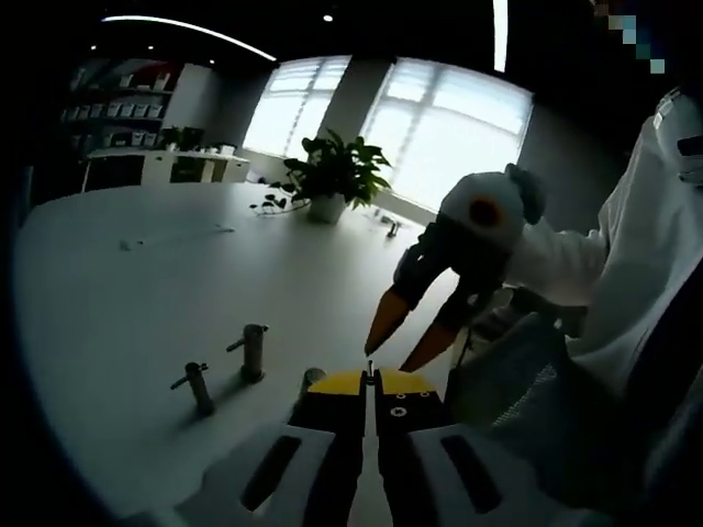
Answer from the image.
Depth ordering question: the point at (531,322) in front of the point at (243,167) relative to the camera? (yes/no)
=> yes
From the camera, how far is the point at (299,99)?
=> 9.2 ft
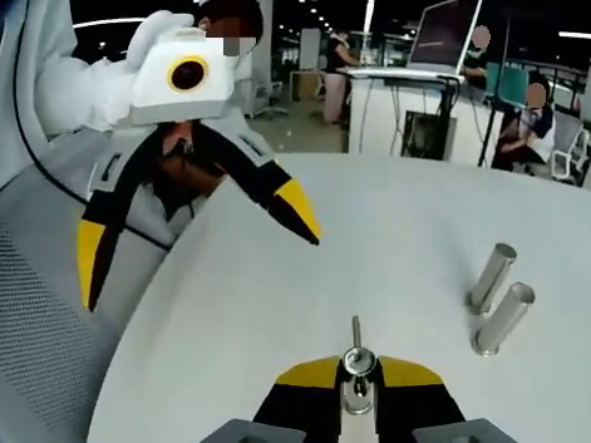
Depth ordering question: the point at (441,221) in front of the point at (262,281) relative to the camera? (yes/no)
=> no
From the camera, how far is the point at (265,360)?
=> 0.6 ft
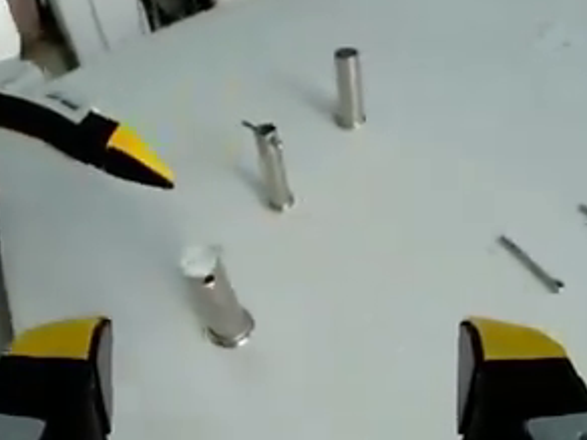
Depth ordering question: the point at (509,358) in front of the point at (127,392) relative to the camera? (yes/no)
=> yes
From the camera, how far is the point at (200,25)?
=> 1.9 ft
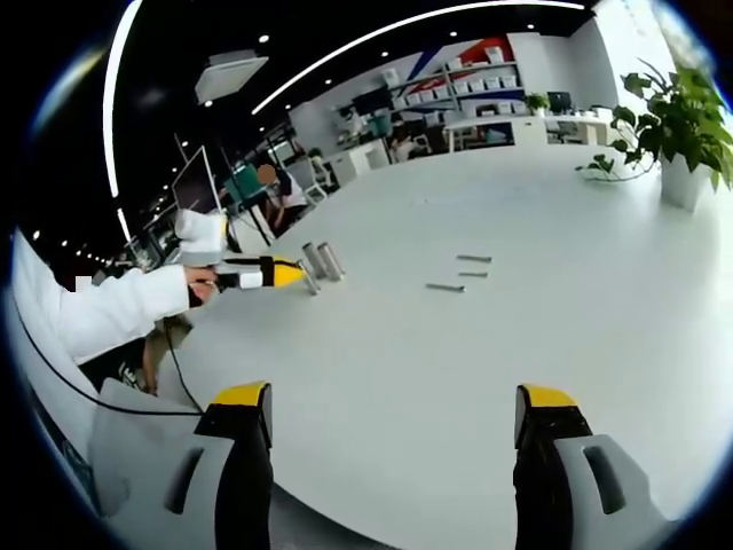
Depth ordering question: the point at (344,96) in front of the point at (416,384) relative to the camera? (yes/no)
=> no
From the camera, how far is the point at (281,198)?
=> 7.3 ft
